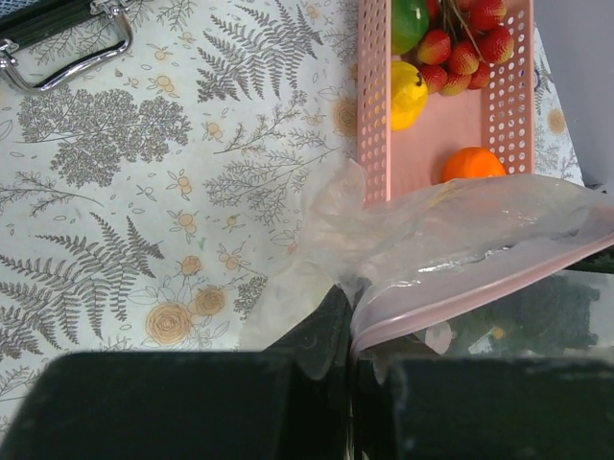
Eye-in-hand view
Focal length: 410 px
To sit in the horizontal centre of the image, should the green fruit near (x=407, y=33) move right or left?
left
Does the width of the yellow lemon fall short of 5 centimeters?
yes
Image-space vertical direction of the pink basket near (x=484, y=117) relative to the green fruit near (x=407, y=33): up or down?
down
right or left: to end up in the horizontal centre of the frame, which way does the yellow lemon move?
left
